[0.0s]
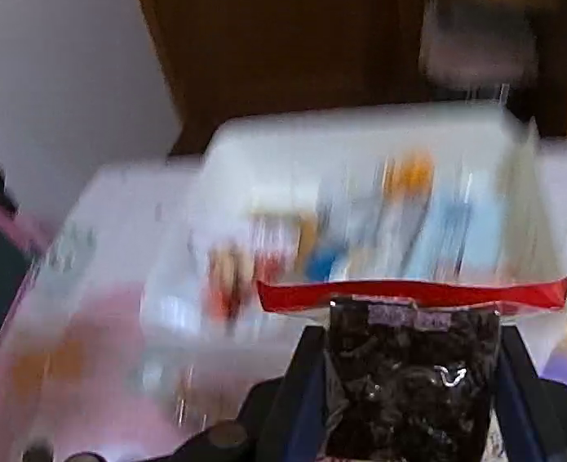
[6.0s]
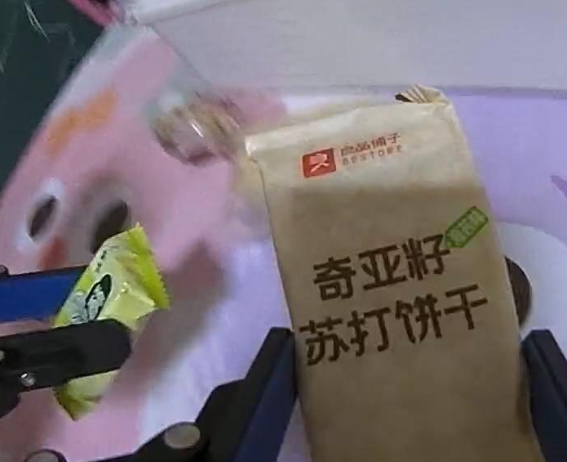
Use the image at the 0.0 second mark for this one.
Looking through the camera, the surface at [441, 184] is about 49.4 centimetres away.
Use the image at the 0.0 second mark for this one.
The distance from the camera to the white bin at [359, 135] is 47.7 centimetres.
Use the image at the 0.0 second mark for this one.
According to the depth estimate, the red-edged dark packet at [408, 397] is 10.2 centimetres from the camera.
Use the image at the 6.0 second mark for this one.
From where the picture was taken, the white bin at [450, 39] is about 19.5 centimetres away.
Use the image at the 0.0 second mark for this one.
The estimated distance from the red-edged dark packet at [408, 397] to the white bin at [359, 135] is 39.9 centimetres.
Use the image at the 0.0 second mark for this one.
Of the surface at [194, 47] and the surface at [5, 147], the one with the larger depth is the surface at [194, 47].
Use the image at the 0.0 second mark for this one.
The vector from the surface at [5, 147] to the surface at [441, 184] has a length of 102.1 centimetres.
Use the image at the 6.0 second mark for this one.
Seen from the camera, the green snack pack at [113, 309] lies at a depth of 17.0 centimetres.
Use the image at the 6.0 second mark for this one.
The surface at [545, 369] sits 8.9 centimetres from the camera.
